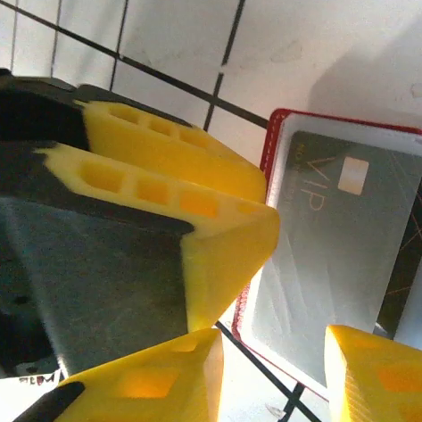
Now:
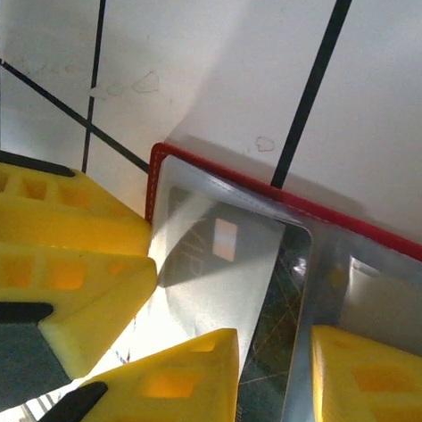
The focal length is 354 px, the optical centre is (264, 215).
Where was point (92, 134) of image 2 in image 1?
[216, 107]
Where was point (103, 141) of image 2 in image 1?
[228, 111]
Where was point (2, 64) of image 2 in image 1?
[120, 59]
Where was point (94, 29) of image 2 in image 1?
[231, 13]
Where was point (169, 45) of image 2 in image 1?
[316, 16]
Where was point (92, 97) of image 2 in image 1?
[221, 74]
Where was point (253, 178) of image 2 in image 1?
[405, 123]
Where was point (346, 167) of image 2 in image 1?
out of view
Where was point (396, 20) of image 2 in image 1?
out of view
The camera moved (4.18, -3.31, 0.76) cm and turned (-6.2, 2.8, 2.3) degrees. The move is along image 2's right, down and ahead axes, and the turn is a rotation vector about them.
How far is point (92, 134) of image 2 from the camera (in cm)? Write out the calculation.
Match in image 1: (216, 107)
Lens distortion: small
With the camera's turn undone = (216, 107) rotated by (6.2, -2.8, -2.3) degrees = (191, 65)
Parallax in x = 191 - 92 = 99 px
Pixels from centre = 191 - 264 = -73 px
Depth = (focal length * move right - pixels from centre * move ahead) / parallax = (354 * 4.18 - (-73) * 0.76) / 99 = (1479.72 - (-55.48)) / 99 = 1535.2 / 99 = 15.5 cm
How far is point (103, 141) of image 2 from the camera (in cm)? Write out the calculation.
Match in image 1: (228, 111)
Lens distortion: small
With the camera's turn undone = (228, 111) rotated by (6.2, -2.8, -2.3) degrees = (204, 69)
Parallax in x = 204 - 103 = 101 px
Pixels from centre = 204 - 264 = -60 px
Depth = (focal length * move right - pixels from centre * move ahead) / parallax = (354 * 4.18 - (-60) * 0.76) / 101 = (1479.72 - (-45.6)) / 101 = 1525.32 / 101 = 15.1 cm
